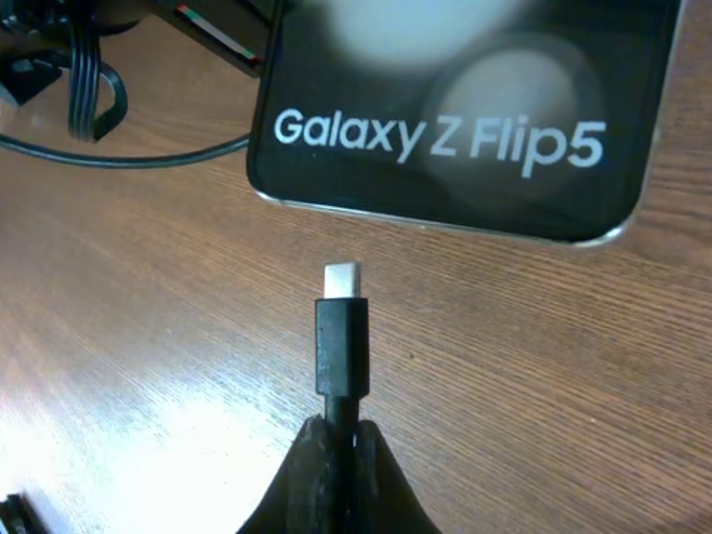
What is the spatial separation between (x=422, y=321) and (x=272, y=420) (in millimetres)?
105

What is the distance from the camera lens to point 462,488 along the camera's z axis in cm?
20.4

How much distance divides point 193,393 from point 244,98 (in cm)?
20.9

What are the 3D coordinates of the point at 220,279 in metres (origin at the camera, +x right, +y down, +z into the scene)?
(-0.090, 0.008, 0.318)

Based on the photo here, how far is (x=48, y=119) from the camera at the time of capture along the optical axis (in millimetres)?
549

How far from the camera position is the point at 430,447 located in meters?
0.215

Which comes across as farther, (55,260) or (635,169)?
(55,260)

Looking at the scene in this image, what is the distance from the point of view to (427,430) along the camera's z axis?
217mm

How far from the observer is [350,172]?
3.50 inches

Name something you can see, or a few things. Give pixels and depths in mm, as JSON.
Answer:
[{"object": "charger plug", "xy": [341, 334], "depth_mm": 90}]

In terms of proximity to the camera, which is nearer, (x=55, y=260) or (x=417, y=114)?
(x=417, y=114)

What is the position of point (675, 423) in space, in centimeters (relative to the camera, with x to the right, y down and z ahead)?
(11.2, 5.5, 16.9)

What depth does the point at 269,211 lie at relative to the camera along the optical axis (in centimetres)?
30.8

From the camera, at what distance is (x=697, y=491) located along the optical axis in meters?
0.162

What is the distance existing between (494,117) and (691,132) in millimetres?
154

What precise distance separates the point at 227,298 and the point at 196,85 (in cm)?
19.2

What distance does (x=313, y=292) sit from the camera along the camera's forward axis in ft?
0.891

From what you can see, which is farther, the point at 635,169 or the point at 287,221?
the point at 287,221
